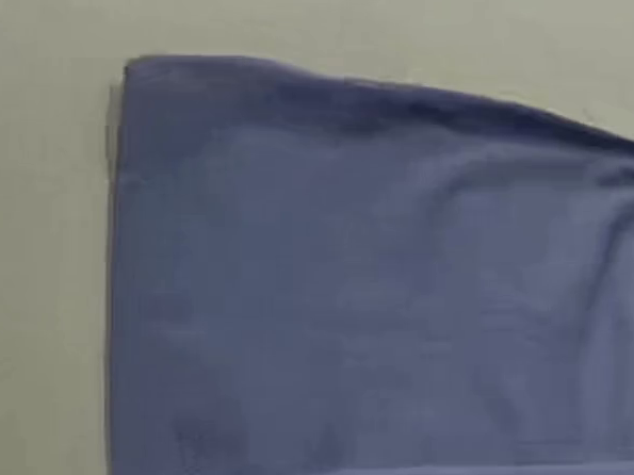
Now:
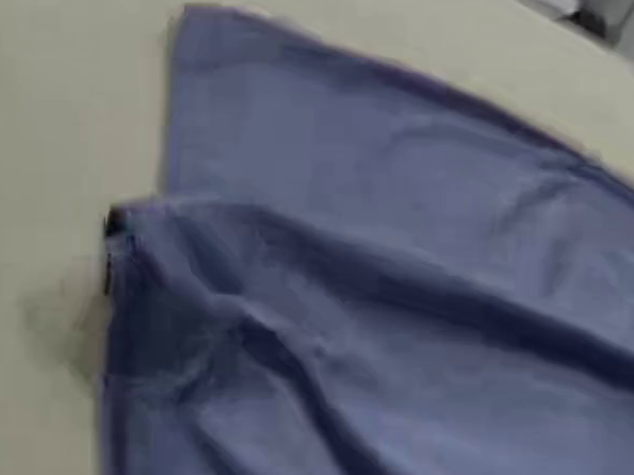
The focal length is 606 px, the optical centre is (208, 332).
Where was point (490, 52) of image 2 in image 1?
[510, 38]
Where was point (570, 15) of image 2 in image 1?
out of view
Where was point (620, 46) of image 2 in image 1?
out of view
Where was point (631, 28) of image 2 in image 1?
out of view
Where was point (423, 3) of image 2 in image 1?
out of view
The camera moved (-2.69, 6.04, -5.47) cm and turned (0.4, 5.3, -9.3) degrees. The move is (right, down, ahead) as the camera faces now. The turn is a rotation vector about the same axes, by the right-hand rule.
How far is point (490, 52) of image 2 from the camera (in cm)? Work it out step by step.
Same point in image 1: (510, 38)
Lens distortion: too large to triangulate
Depth ≈ 40.6 cm
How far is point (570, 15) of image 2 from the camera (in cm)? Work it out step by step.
Same point in image 1: out of view, so can't triangulate
Depth ≈ 188.0 cm
